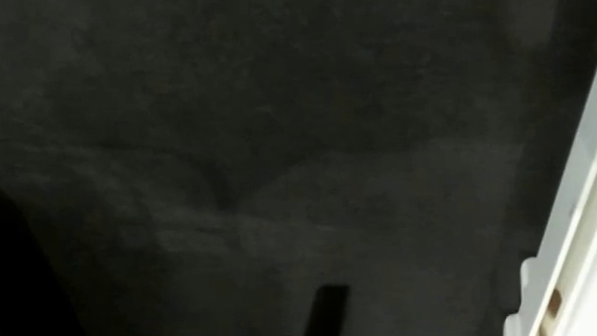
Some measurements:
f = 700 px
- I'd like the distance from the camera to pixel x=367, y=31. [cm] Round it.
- ~21 cm
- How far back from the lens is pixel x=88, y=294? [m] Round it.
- ~0.31 m
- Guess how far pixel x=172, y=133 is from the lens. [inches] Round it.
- ~10 in
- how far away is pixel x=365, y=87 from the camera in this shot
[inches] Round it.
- ~9 in
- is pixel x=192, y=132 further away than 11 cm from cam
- yes
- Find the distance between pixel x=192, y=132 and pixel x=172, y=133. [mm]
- ~7 mm
